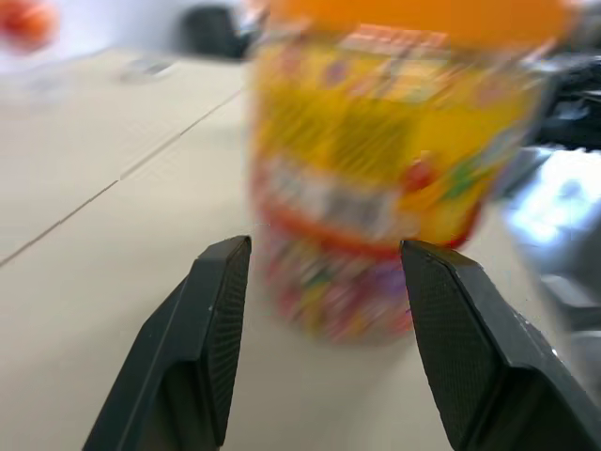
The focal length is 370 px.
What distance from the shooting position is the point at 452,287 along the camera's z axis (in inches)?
2.80

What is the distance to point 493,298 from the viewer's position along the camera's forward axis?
0.067 meters

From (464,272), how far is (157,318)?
5.9 cm

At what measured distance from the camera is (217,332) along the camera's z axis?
0.066 m

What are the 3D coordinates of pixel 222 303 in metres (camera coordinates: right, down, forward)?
(-0.015, 0.014, 0.070)

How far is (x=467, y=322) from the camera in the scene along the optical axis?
65 millimetres

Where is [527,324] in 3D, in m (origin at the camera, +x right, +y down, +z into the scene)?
(0.039, 0.017, 0.064)

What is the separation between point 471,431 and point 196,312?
0.053 m

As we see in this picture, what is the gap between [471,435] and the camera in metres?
0.065

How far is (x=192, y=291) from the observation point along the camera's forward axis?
0.069 m

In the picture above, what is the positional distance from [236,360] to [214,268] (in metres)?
0.021

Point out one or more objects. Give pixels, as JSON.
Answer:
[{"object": "jar", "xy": [376, 188]}]

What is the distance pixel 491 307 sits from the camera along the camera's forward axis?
65 mm

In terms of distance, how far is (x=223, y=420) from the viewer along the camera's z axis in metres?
0.070
